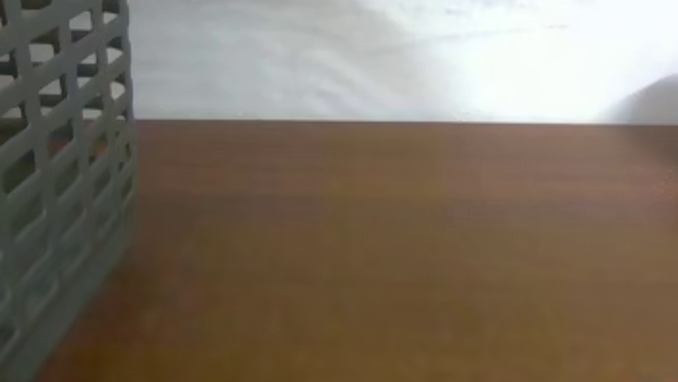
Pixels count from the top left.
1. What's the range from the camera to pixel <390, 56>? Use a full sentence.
In camera coordinates, pixel <390, 56> has a depth of 0.60 meters.
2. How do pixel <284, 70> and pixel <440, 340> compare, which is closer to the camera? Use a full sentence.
For pixel <284, 70> versus pixel <440, 340>, closer to the camera is pixel <440, 340>.
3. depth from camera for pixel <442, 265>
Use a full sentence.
Seen from the camera, pixel <442, 265> lies at a depth of 0.42 meters.
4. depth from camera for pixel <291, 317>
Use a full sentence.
From the look of it, pixel <291, 317> is 0.37 meters from the camera.
